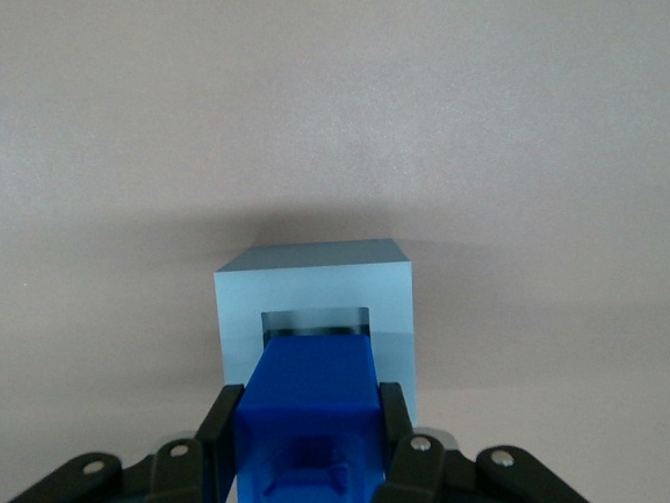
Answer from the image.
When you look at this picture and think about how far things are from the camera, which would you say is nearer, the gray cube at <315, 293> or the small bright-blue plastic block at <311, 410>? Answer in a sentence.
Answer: That's the small bright-blue plastic block.
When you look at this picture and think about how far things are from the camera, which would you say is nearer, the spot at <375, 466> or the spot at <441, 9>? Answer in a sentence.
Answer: That's the spot at <375, 466>.
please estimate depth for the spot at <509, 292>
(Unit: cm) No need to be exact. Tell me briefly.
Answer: Close to 29 cm.
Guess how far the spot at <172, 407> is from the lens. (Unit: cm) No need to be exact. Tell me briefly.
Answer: Depth: 30 cm.
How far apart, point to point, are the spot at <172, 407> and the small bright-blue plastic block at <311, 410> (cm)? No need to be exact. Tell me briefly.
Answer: approx 20 cm
